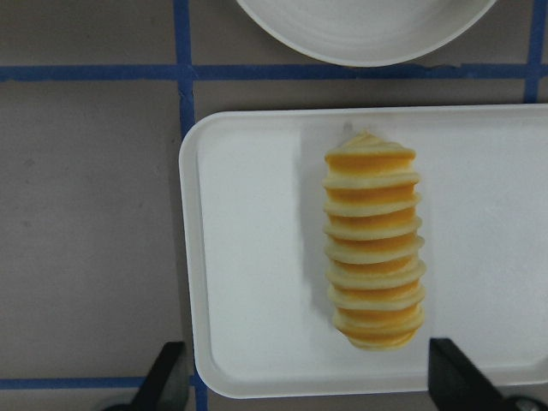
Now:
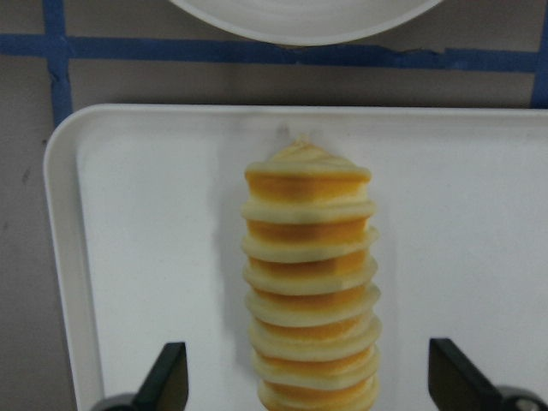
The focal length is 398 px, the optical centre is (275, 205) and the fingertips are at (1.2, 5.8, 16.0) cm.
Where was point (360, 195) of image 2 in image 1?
[409, 168]
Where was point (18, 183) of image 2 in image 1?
[152, 174]
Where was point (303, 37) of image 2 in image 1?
[363, 61]
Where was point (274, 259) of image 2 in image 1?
[352, 215]
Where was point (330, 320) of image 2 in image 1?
[393, 257]
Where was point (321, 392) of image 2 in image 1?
[386, 312]
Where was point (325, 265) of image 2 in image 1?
[388, 217]
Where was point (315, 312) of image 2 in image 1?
[381, 252]
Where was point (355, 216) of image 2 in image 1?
[408, 182]
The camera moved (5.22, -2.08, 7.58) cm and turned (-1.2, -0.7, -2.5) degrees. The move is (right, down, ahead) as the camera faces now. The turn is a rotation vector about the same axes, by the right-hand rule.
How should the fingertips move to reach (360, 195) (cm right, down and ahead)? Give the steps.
Same point in image 1: (409, 168)
Lens distortion: small
Without the rotation = (409, 168) rotated by (1.2, 0.7, 2.5) degrees = (416, 165)
Disparity in x = 416 - 360 = 56 px
Pixels from centre = 416 - 275 = 141 px
Depth = (focal length * move right - pixels from centre * move ahead) / disparity = (398 * 5.22 - 141 * 7.58) / 56 = (2077.56 - 1068.78) / 56 = 1008.78 / 56 = 18.0 cm
Right of the camera = (x - centre x) * depth / focal length = (360 - 275) * 18.0 / 398 = 3.8 cm
Down from the camera = (y - centre y) * depth / focal length = (195 - 205) * 18.0 / 398 = -0.5 cm
From the fingertips = (right, down, depth) - fingertips = (3.8, -0.5, 18.0) - (1.2, 5.8, 16.0) = (2.6, -6.3, 2.0) cm
Would the fingertips close on that exact spot? no
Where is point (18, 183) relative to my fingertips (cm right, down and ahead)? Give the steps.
Same point in image 1: (152, 174)
Lens distortion: small
Without the rotation = (152, 174) rotated by (1.2, 0.7, 2.5) degrees = (159, 161)
Disparity in x = 159 - 18 = 141 px
Pixels from centre = 159 - 275 = -116 px
Depth = (focal length * move right - pixels from centre * move ahead) / disparity = (398 * 5.22 - (-116) * 7.58) / 141 = (2077.56 - (-879.28)) / 141 = 2956.84 / 141 = 21.0 cm
Right of the camera = (x - centre x) * depth / focal length = (18 - 275) * 21.0 / 398 = -13.6 cm
Down from the camera = (y - centre y) * depth / focal length = (183 - 205) * 21.0 / 398 = -1.2 cm
From the fingertips = (right, down, depth) - fingertips = (-13.6, -1.2, 21.0) - (1.2, 5.8, 16.0) = (-14.8, -7.0, 5.0) cm
Would the fingertips close on that exact spot? no
